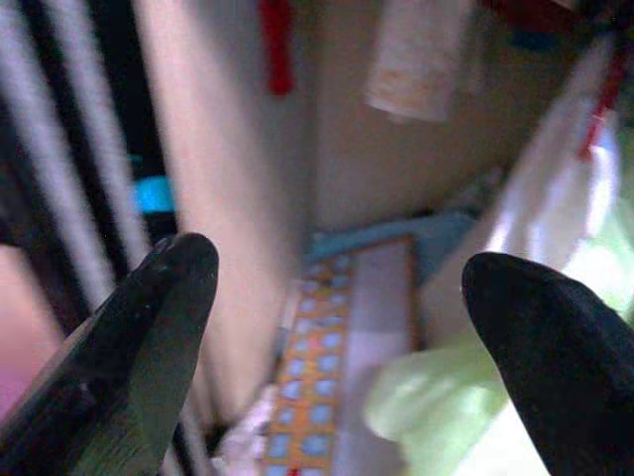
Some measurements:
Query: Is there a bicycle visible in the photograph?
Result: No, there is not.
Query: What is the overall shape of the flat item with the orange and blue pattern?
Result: Long and rectangular
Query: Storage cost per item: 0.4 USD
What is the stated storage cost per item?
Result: 0.4 USD
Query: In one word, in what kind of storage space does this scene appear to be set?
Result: Wardrobe
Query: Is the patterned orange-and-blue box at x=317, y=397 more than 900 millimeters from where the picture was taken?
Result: No
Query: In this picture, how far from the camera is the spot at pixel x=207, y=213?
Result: About 399 millimeters
